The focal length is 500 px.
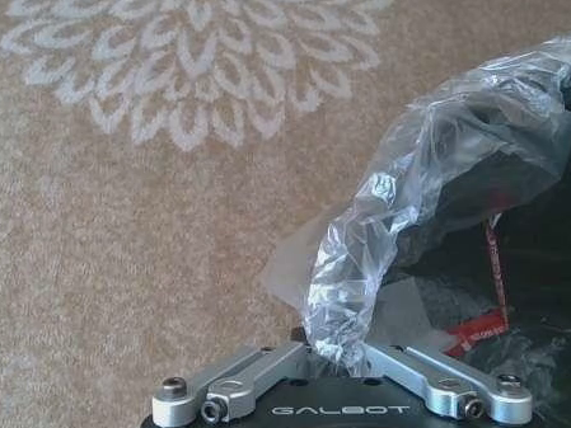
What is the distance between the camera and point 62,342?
1.434 ft

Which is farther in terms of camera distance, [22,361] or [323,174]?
[323,174]

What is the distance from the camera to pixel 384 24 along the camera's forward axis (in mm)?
592

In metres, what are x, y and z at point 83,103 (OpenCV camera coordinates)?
(-0.208, -0.114, 0.522)

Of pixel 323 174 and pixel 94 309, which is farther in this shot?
pixel 323 174

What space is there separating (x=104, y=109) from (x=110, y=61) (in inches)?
2.38

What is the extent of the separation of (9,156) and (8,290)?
0.134 metres

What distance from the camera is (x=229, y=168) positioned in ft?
1.670

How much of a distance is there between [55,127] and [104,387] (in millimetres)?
262

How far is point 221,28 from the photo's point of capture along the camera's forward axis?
57.1 cm

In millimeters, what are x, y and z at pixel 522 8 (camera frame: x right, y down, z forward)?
(296, -258, 619)

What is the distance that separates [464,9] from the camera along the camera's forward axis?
2.004ft

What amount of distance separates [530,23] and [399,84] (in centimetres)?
20.2

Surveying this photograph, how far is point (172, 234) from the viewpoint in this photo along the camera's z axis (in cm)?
48.0

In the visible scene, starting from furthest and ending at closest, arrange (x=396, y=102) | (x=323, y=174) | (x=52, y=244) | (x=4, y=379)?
(x=396, y=102) > (x=323, y=174) > (x=52, y=244) > (x=4, y=379)

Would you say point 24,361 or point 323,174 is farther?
point 323,174

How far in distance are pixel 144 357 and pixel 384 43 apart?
42.7 centimetres

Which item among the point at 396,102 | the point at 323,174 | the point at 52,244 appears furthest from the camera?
the point at 396,102

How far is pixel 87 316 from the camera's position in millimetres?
446

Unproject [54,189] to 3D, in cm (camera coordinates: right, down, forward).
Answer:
(-22.2, -2.3, 48.6)

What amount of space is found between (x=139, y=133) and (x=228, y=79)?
4.44 inches

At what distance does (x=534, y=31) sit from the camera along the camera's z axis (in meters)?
0.607

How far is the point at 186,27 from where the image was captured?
22.35 inches
